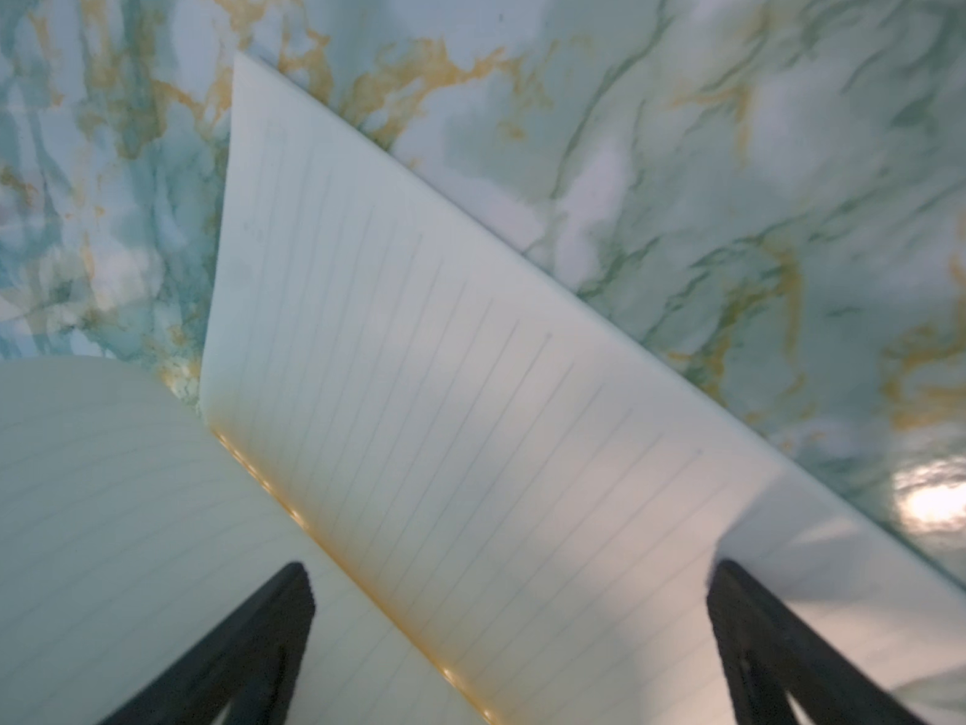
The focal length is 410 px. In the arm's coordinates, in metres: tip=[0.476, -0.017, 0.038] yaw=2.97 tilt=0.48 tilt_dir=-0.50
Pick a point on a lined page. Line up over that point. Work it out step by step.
Lined page: at (531, 490)
Spot straight below the gripper: (536, 514)
Gap right in the image ≈ -0.001 m
Gap up in the image ≈ 0.007 m
Image right, in the arm's axes = (cos(yaw), sin(yaw)) = (cos(2.97), sin(2.97)) = (-0.985, 0.171)
Image up, in the arm's axes = (-sin(yaw), cos(yaw)) = (-0.171, -0.985)
Move = gap right × image right + gap up × image up = -0.001 × (-0.985, 0.171) + 0.007 × (-0.171, -0.985) = (0.000, -0.007) m
New position = tip + move = (0.476, -0.017) + (0.000, -0.007) = (0.476, -0.024) m
Distance to move = √(0.000² + (-0.007)²) = 0.007 m
Lined up already (within 0.02 m)? 0.007 < 0.02, so yes
